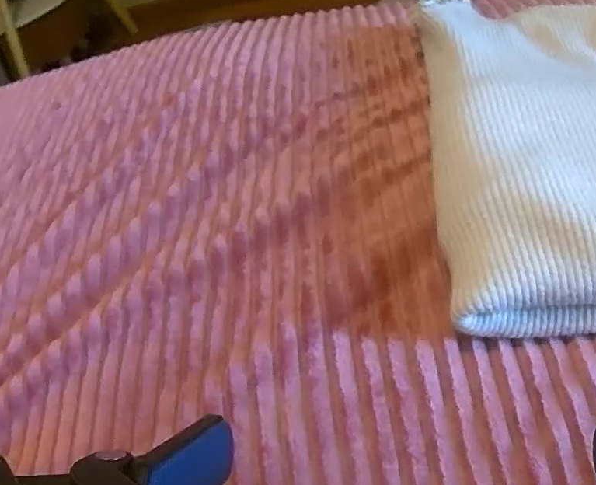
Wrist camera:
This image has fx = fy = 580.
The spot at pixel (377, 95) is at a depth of 39.5 cm.
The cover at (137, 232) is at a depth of 35.1 cm.
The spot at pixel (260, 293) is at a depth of 30.2 cm.
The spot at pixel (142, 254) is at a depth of 34.6 cm.
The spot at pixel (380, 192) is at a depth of 32.7 cm.
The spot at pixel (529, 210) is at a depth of 23.6 cm.
